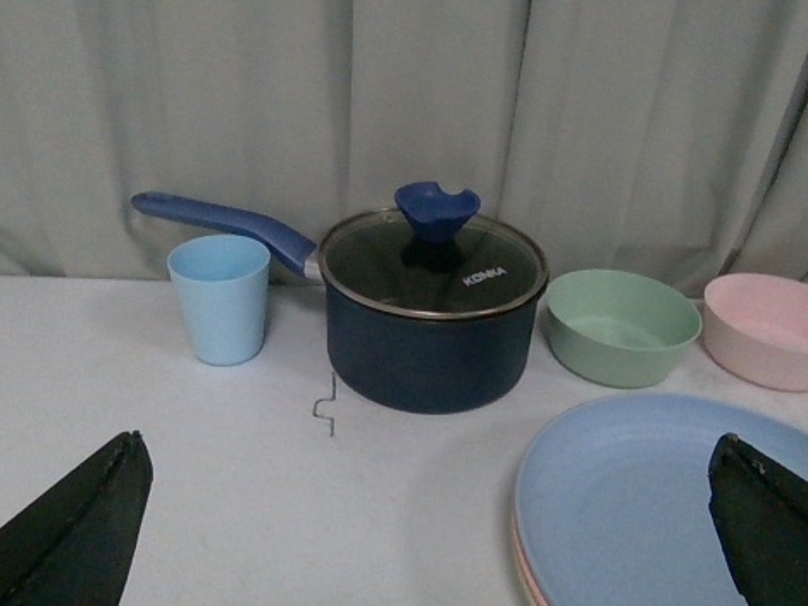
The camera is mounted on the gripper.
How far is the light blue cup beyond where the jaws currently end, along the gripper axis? 13.9 inches
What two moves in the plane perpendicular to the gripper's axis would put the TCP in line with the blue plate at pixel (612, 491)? 6.0 inches to the right; 9.7 inches down
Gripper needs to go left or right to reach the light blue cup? Left
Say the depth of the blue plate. 16.6 inches
